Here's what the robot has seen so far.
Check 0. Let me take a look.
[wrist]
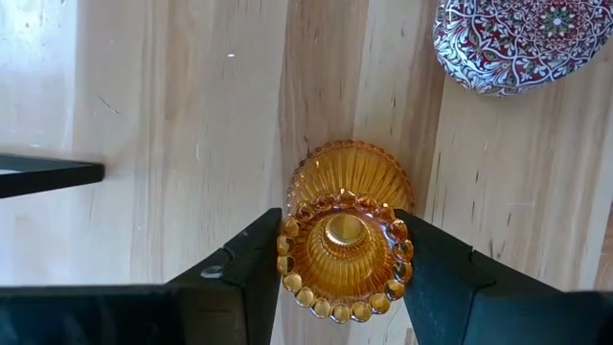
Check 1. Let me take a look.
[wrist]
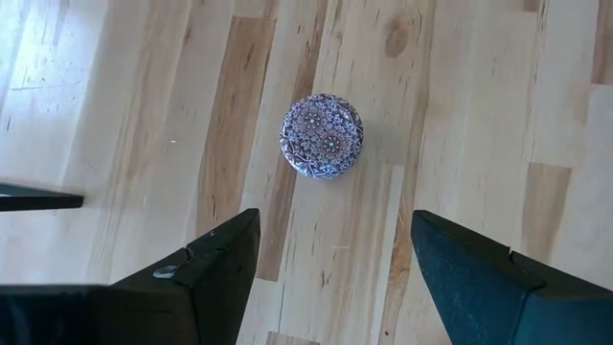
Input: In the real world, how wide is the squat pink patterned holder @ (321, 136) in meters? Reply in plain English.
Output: Something like 0.061 metres.
